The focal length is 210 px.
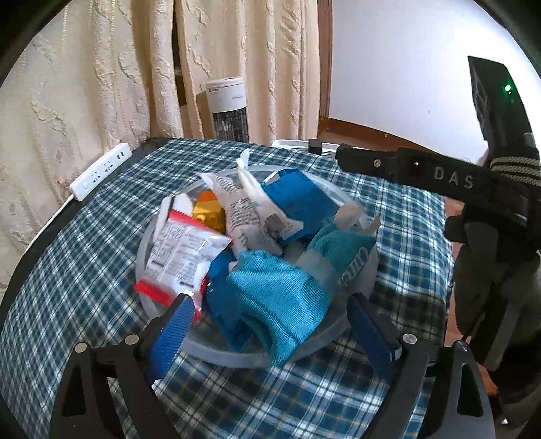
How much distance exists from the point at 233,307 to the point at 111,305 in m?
0.151

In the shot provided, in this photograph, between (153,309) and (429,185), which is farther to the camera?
(153,309)

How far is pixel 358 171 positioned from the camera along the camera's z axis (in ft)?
0.422

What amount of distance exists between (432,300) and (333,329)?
0.125 meters

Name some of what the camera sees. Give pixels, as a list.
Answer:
- single clear round tray (338, 333)
- plaid tablecloth (85, 270)

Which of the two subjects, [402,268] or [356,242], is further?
[402,268]

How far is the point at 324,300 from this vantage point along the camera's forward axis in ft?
0.346

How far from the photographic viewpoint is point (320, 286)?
108mm

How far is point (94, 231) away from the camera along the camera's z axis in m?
0.241

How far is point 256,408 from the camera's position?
11.5 cm

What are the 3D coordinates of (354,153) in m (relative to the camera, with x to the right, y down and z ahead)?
(0.056, -0.058, 0.126)

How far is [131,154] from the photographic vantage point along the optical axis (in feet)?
1.341

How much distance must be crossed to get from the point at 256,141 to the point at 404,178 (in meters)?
0.914

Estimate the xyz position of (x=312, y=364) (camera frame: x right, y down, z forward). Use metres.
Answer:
(0.031, 0.097, 0.137)

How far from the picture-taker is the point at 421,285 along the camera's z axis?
0.171m

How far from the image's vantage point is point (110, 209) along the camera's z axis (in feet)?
0.890

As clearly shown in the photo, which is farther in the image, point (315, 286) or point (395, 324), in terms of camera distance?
point (395, 324)

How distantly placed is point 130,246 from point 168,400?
7.24 inches
